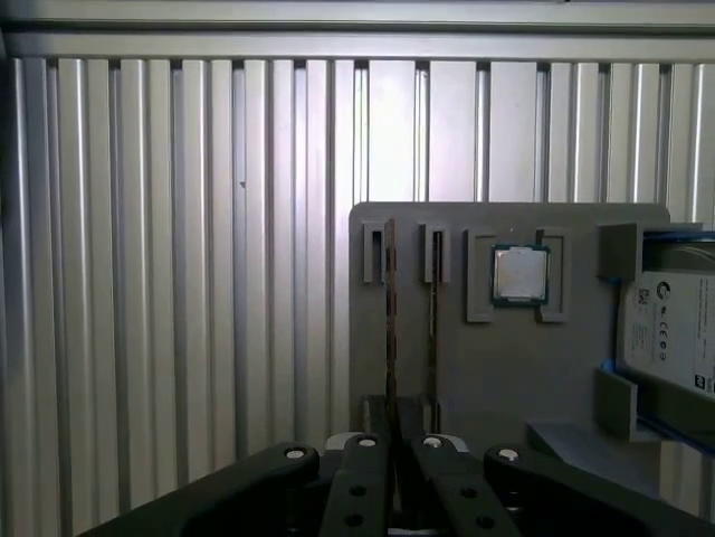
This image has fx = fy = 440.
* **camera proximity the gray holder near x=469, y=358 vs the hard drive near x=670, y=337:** hard drive
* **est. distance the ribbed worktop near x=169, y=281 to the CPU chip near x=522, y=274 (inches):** 9
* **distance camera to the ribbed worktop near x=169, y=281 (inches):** 11
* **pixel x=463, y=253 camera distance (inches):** 11
